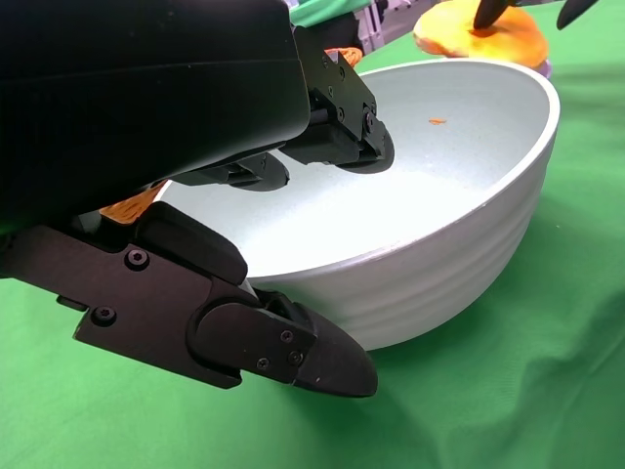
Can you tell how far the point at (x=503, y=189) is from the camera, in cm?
13.8 cm
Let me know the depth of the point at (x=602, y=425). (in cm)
14.6 cm
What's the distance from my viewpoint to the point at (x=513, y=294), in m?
0.203 m
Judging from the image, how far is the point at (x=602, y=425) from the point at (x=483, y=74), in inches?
7.8 in
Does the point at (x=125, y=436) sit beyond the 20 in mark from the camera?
no
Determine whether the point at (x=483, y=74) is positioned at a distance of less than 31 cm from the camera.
yes
